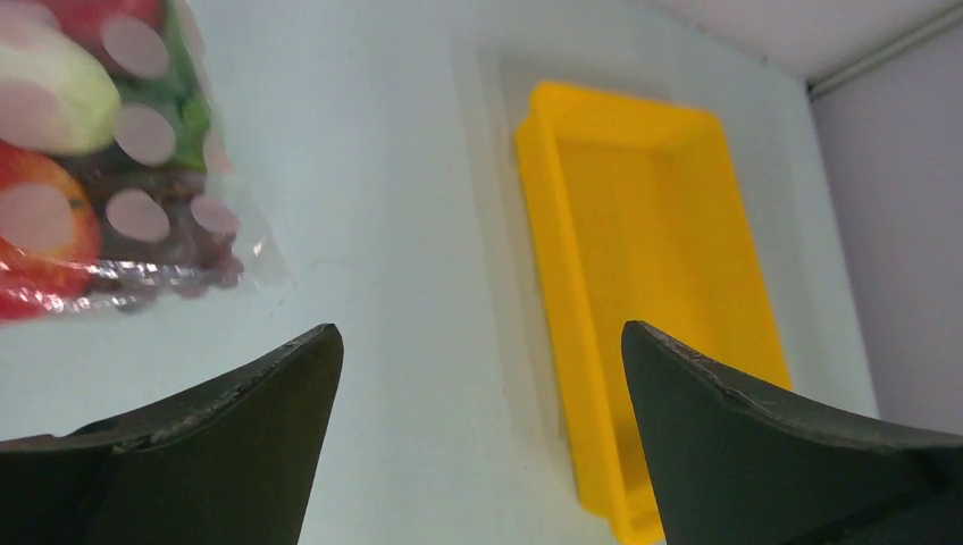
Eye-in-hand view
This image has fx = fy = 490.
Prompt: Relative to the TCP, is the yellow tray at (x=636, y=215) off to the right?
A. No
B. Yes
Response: B

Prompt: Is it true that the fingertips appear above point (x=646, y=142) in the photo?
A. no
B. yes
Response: A

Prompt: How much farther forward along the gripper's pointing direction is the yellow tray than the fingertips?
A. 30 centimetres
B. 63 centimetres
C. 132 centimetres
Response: A

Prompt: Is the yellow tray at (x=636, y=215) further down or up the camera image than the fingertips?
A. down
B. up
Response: B

